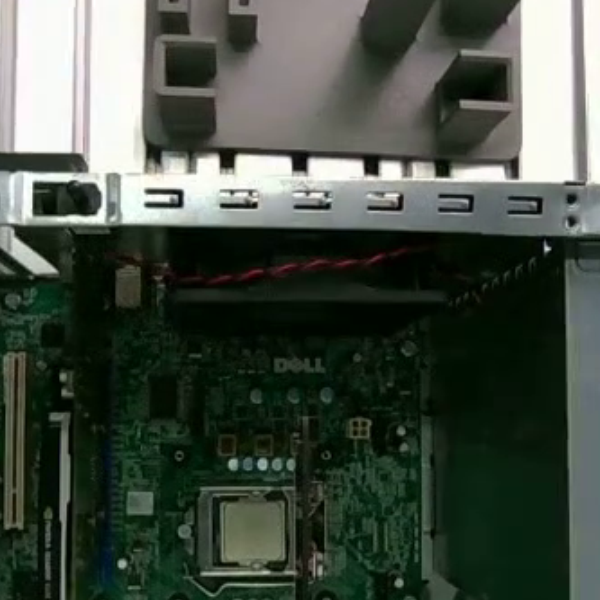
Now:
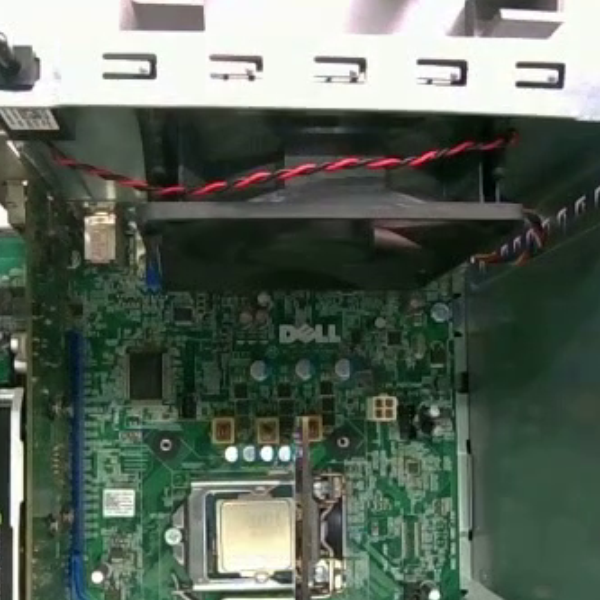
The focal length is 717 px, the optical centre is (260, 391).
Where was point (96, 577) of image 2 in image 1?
[121, 564]
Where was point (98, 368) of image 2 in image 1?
[124, 392]
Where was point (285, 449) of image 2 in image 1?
[278, 460]
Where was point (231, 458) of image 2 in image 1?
[233, 467]
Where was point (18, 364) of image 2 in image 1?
[66, 393]
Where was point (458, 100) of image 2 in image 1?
[396, 221]
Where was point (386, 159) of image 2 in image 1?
[347, 259]
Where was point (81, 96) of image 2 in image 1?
[130, 218]
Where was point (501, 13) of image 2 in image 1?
[460, 102]
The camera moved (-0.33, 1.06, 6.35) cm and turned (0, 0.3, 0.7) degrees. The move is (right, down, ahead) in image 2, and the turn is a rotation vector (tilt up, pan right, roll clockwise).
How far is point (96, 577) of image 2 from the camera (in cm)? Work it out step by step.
Same point in image 1: (121, 564)
Lens distortion: small
Without the rotation = (121, 564) rotated by (0, -0.3, -0.7) degrees = (119, 566)
Shift in x = 119 − 96 = 23 px
Pixels from centre = 119 − 260 = -141 px
Depth = (focal length × move right − pixels from centre × move ahead) / shift = (717 × (-0.33) − (-141) × 6.35) / 23 = (-236.61 − (-895.35)) / 23 = 658.74 / 23 = 28.6 cm
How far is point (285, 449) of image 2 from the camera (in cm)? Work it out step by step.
Same point in image 1: (278, 460)
Lens distortion: small
Without the rotation = (278, 460) rotated by (0, -0.3, -0.7) degrees = (275, 460)
Shift in y = 460 − 449 = 11 px
Pixels from centre = 460 − 391 = 69 px
Depth = (focal length × move down − pixels from centre × move ahead) / shift = (717 × 1.06 − 69 × 6.35) / 11 = (760.02 − 438.15) / 11 = 321.87 / 11 = 29.3 cm
